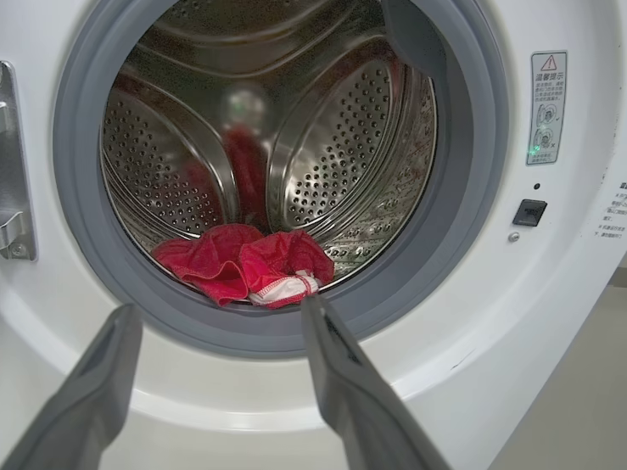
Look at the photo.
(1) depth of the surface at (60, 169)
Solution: 250 millimeters.
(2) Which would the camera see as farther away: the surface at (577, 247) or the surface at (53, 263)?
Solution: The surface at (577, 247).
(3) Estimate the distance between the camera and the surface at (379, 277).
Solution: 396 millimeters.
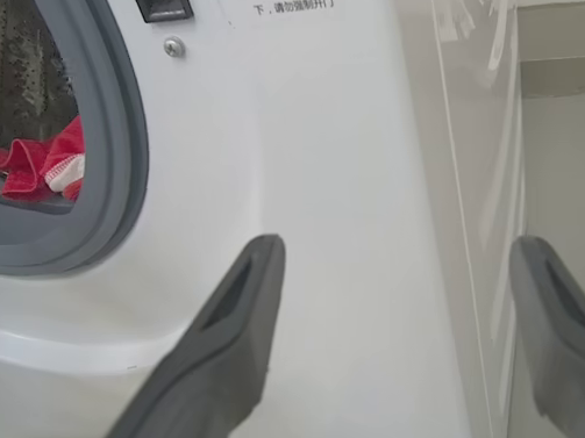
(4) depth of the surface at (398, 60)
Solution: 175 millimeters.
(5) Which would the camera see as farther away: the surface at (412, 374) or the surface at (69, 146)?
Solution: The surface at (69, 146).
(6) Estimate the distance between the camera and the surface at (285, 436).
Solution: 383 millimeters.
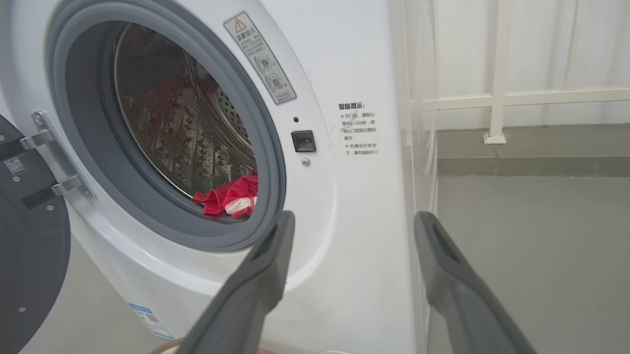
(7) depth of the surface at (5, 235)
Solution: 402 millimeters.
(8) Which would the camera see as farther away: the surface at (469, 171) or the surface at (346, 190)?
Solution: The surface at (469, 171).
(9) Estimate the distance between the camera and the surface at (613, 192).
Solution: 704 millimeters.
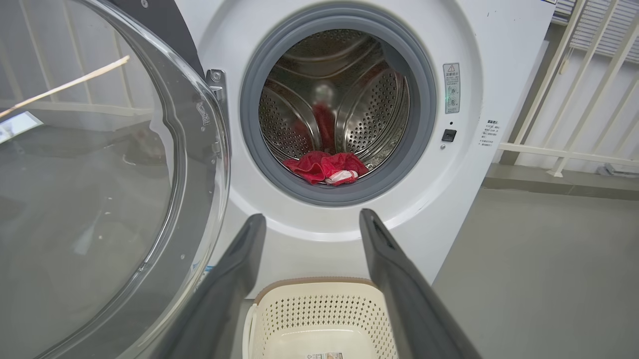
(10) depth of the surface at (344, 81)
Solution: 687 millimeters.
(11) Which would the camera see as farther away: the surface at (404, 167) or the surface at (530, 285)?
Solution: The surface at (530, 285).
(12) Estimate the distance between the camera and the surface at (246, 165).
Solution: 430 millimeters.
